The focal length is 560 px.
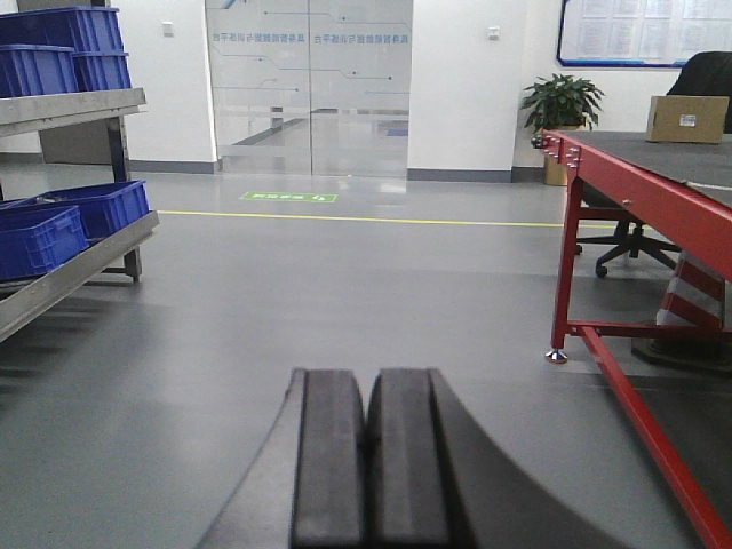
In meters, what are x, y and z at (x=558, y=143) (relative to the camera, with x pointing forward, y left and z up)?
(2.086, -0.705, 0.416)

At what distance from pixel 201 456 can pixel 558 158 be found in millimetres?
1549

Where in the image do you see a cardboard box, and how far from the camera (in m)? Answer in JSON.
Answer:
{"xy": [686, 118], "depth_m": 1.892}

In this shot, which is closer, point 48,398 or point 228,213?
point 48,398

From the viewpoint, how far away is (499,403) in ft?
5.890

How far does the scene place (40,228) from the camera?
5.979 feet

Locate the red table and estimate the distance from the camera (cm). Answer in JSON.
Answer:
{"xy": [641, 189], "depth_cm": 133.1}

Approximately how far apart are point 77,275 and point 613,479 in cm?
173.8

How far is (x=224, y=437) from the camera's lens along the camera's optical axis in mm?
1626

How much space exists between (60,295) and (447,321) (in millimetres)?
1429

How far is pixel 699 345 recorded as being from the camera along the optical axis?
2008 mm

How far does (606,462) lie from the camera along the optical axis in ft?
5.017

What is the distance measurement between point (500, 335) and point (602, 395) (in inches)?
18.78

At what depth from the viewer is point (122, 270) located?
8.912 feet

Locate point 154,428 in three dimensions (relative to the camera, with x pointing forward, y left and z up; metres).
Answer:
(1.664, 0.621, -0.504)

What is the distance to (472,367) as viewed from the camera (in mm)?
1999

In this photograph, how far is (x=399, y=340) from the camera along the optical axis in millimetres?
2188

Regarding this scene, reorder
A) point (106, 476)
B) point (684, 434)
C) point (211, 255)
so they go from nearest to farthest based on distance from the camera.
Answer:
point (106, 476)
point (684, 434)
point (211, 255)
